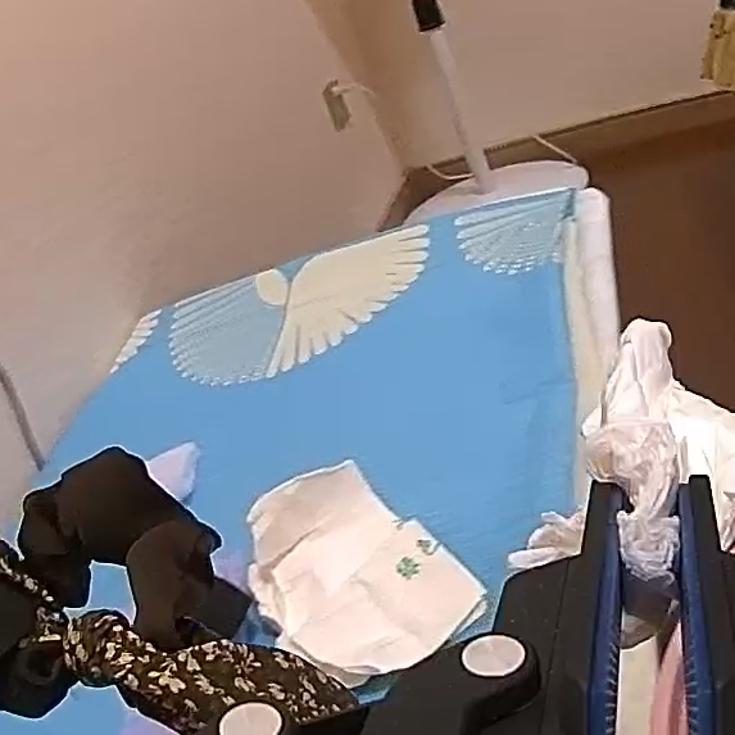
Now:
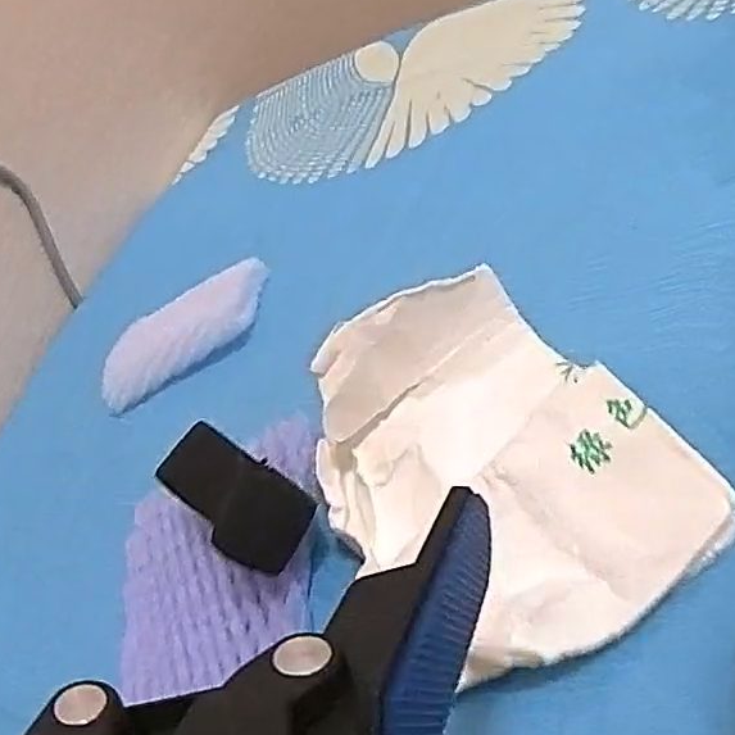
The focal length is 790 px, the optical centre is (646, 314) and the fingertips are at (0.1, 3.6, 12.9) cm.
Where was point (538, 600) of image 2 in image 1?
[377, 646]
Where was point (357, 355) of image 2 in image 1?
[274, 513]
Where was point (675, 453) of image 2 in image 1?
[453, 568]
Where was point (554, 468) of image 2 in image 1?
[388, 578]
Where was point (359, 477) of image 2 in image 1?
[276, 586]
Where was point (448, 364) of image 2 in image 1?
[329, 521]
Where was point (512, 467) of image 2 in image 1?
[365, 577]
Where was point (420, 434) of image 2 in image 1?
[312, 561]
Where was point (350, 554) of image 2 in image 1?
[270, 632]
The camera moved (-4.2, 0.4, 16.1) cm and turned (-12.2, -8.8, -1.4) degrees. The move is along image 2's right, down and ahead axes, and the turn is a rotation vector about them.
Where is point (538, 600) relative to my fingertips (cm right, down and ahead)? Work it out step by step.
Same point in image 1: (377, 646)
Lens distortion: too large to triangulate
Depth by eye ≈ 17.2 cm
Right of the camera ≈ -2.5 cm
Down from the camera ≈ 6.6 cm
From the fingertips = (right, down, depth) − fingertips = (-2.5, 6.6, 17.2) − (0.1, 3.6, 12.9) = (-2.6, 3.0, 4.3) cm
If I closed now, would that point be between the fingertips? no
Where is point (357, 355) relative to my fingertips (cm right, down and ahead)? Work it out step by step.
Same point in image 1: (274, 513)
Lens distortion: too large to triangulate
Depth by eye ≈ 22.4 cm
Right of the camera ≈ -8.6 cm
Down from the camera ≈ 1.2 cm
From the fingertips = (right, down, depth) − fingertips = (-8.6, 1.2, 22.4) − (0.1, 3.6, 12.9) = (-8.7, -2.4, 9.5) cm
If I closed now, would that point be between the fingertips? no
